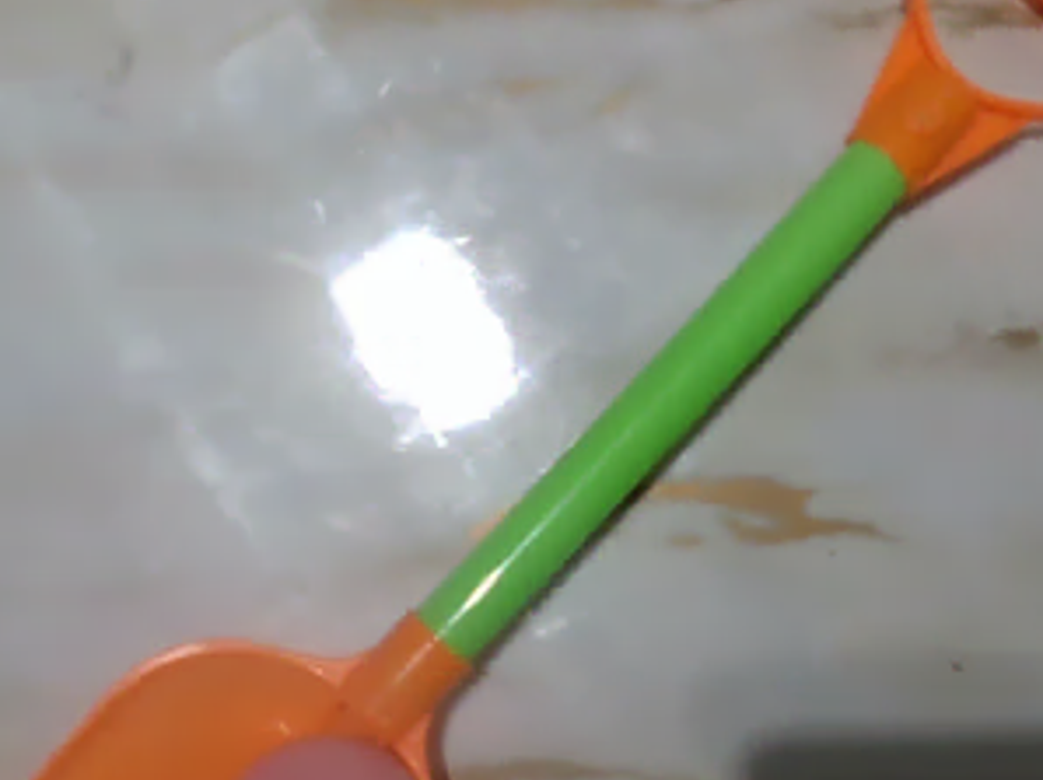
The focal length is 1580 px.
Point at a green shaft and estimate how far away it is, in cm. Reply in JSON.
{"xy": [831, 222], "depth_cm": 40.0}
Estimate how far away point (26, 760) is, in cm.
42.3
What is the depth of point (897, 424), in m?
0.424
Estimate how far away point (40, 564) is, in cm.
42.3
